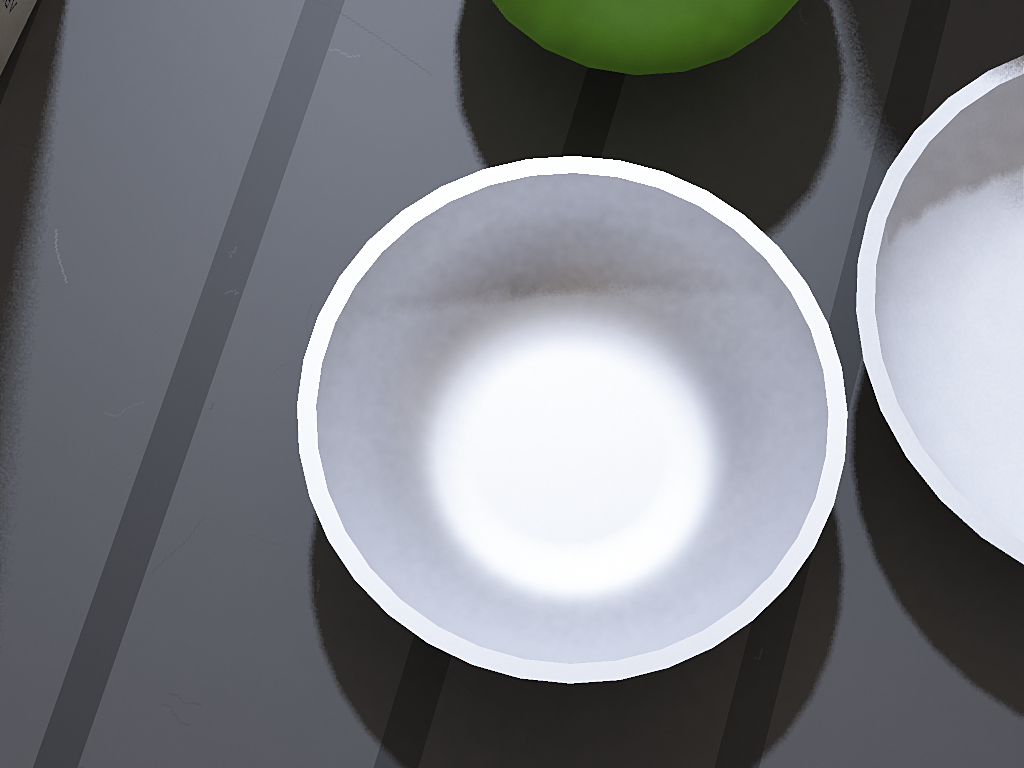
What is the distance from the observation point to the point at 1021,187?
0.361 m

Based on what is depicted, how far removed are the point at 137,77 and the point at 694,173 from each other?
102 mm

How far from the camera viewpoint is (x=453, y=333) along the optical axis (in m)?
0.354

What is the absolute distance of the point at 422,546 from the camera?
0.340 meters

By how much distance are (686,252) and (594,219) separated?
16 millimetres

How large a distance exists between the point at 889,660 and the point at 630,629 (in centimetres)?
4.6

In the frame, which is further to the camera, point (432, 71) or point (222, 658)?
point (432, 71)

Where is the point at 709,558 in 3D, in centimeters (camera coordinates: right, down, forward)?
(3.2, 2.9, 34.0)

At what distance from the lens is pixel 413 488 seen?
1.135 feet

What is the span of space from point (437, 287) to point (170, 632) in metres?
0.073

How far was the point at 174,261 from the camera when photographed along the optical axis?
36.5 cm

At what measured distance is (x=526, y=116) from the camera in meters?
0.373

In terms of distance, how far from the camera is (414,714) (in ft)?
1.119

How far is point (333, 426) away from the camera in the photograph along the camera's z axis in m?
0.335

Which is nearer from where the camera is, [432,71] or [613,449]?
[613,449]

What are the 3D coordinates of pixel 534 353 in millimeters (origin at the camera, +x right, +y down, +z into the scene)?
(4, -5, 356)

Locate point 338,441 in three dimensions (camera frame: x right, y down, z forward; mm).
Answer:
(-28, 9, 335)

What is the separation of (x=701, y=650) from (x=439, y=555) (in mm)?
49

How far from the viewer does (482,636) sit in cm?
32.6

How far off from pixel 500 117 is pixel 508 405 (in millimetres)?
56
